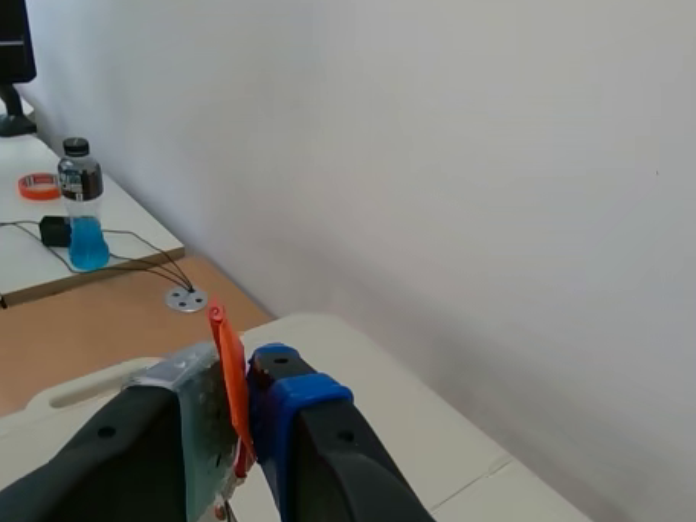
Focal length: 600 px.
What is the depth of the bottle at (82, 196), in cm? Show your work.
Physical size ~ 22.9 cm
Opposite edges: (76, 137), (90, 269)
Apparent size = sqrt((90 - 76)**2 + (269 - 137)**2) = 133 px
Depth = focal length * physical size / apparent size = 600 * 22.9 / 133 = 103.3 cm
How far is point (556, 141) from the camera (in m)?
0.552
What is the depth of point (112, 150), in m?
1.319
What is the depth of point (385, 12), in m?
0.650
